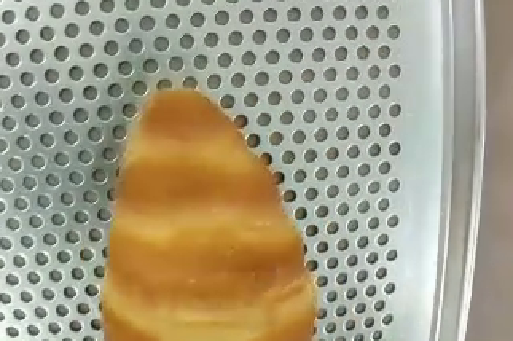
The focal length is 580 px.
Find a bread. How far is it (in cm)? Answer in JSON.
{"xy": [209, 297], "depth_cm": 15.8}
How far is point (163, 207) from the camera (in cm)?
16.1
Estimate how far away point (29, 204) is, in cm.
19.3
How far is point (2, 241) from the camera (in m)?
0.20
